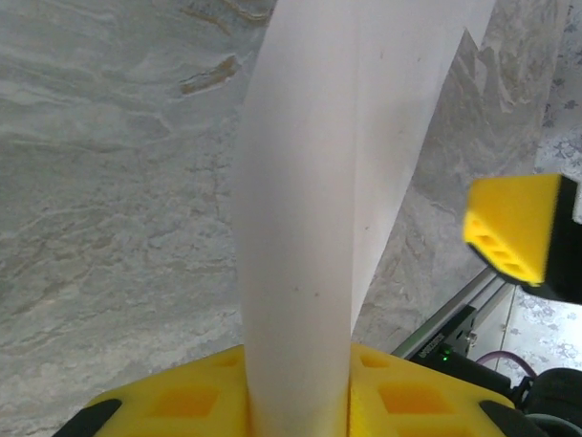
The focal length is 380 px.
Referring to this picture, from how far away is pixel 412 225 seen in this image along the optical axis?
0.844ft

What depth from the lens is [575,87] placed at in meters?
0.474

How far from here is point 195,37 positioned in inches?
4.55

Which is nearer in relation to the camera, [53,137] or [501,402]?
[501,402]

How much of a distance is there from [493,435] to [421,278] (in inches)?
9.98

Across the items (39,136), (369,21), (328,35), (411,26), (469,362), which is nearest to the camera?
(328,35)

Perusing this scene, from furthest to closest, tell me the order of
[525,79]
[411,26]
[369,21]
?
[525,79] → [411,26] → [369,21]

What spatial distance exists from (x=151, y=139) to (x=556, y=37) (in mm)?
468

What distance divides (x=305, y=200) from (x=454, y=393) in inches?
1.70

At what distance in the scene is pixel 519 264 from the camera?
17.9 centimetres

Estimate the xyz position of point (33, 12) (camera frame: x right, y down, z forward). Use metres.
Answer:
(-0.059, -0.047, 0.087)

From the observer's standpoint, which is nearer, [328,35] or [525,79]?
[328,35]

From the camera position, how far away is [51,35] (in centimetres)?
9.0

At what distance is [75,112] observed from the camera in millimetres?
97

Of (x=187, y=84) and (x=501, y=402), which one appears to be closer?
(x=501, y=402)

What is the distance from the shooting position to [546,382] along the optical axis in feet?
0.923

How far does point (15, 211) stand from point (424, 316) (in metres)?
0.304

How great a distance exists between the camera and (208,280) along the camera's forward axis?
0.142 m

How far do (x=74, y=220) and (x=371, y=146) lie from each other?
0.470ft

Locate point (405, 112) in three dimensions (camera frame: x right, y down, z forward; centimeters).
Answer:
(6.5, -6.0, 21.2)

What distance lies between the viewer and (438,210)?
11.14 inches

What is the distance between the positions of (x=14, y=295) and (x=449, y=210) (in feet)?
0.941

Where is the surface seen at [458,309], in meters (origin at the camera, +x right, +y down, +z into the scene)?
(0.171, 0.093, 0.379)
